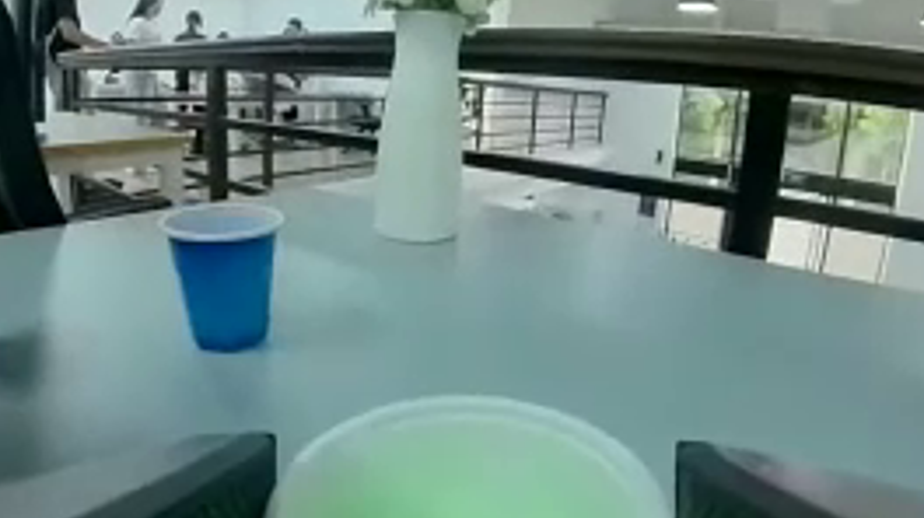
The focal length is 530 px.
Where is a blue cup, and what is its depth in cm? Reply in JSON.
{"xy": [222, 274], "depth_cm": 27.9}
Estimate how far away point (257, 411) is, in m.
0.246
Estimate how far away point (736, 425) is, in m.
0.260
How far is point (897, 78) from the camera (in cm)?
58.5
